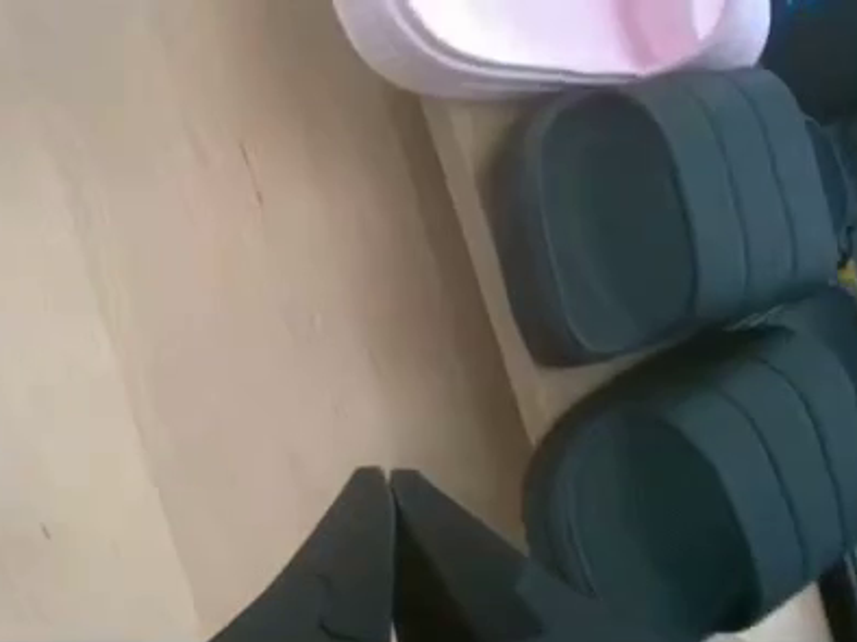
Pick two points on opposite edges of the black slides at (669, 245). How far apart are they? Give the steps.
True size ≈ 8.7 cm
Endpoints: (628, 87), (693, 334)
Apparent size = √((693 − 628)² + (334 − 87)²) = 255 px
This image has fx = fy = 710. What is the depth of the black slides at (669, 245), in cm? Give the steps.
Distance = focal length × true size / apparent size = 710 × 8.7 / 255 = 24.2 cm
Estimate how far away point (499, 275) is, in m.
0.239
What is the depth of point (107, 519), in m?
0.212
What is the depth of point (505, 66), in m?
0.230
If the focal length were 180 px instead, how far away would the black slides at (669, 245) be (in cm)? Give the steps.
Distance = focal length × true size / apparent size = 180 × 8.7 / 255 = 6.1 cm
